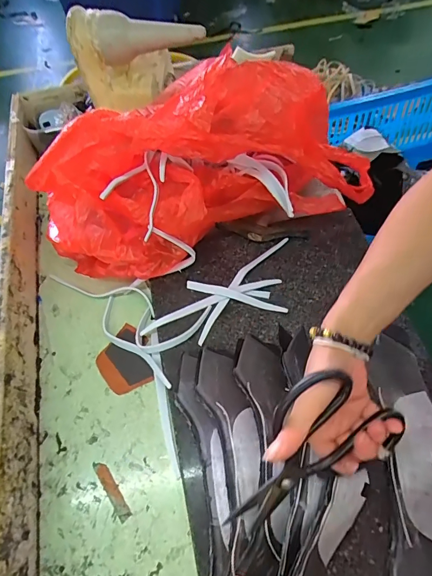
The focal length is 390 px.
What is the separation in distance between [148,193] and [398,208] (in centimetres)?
33.1

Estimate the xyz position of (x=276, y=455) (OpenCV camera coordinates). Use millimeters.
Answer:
(50, 137, 321)

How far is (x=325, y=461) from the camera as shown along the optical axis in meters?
0.365

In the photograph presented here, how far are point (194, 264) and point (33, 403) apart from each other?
0.286 meters

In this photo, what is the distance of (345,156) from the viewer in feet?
1.822

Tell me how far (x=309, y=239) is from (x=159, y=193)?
23.4 cm

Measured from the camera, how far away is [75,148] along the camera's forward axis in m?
0.502

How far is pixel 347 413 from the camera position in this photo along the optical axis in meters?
0.369

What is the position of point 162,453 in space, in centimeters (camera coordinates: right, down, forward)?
(-6.7, 20.6, 48.7)

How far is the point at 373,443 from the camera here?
34.2cm

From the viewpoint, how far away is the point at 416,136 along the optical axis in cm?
112.7

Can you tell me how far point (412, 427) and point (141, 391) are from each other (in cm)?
33.2

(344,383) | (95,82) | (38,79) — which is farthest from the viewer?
(38,79)

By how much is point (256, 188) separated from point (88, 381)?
1.173 feet

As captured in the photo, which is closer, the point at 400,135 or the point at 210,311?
the point at 210,311

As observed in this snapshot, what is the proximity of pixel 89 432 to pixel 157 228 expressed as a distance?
0.928 feet

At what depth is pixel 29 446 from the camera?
48.0 cm

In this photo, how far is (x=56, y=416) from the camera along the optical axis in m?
0.521

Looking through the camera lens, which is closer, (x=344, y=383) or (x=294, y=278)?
(x=344, y=383)

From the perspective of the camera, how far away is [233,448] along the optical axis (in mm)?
423

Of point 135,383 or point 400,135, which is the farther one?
point 400,135

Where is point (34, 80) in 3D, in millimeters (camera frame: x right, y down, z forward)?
(-1112, -1271, 2393)

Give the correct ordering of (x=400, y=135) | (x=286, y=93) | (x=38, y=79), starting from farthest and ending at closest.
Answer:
(x=38, y=79) → (x=400, y=135) → (x=286, y=93)
